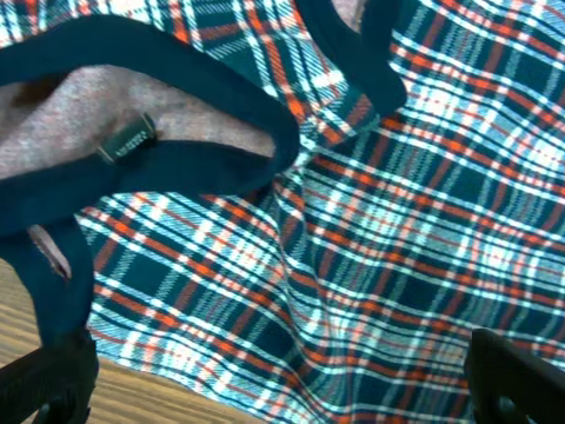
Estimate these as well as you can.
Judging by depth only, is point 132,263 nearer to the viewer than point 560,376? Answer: no
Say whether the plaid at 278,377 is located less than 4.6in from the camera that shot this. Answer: no
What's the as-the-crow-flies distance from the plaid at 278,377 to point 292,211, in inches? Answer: about 4.3in
